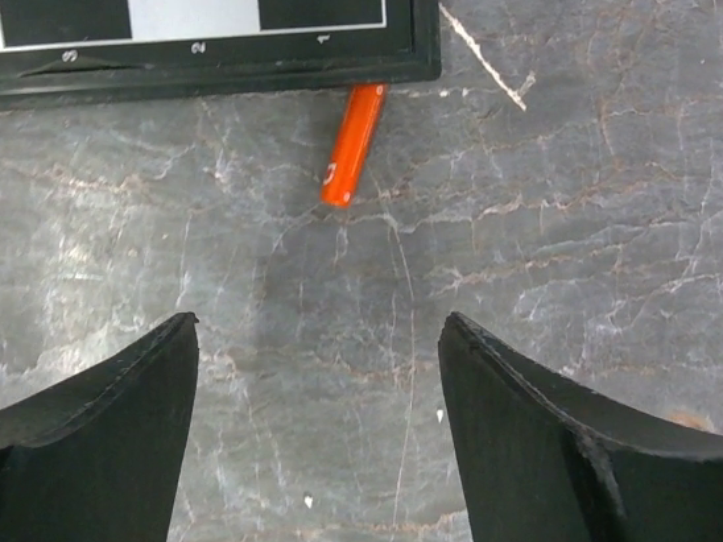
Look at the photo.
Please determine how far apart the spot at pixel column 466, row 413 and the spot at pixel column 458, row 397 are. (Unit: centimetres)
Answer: 0.7
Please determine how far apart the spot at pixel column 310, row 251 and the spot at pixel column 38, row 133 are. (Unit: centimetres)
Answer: 9.5
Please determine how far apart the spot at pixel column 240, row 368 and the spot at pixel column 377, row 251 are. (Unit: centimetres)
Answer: 6.2
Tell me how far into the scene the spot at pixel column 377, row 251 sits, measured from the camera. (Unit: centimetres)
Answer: 19.4
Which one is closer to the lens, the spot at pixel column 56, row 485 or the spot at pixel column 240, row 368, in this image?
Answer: spot at pixel column 56, row 485
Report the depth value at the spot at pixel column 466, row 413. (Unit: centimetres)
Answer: 12.4
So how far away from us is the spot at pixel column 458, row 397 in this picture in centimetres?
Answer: 13.1
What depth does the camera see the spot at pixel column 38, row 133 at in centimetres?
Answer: 17.3
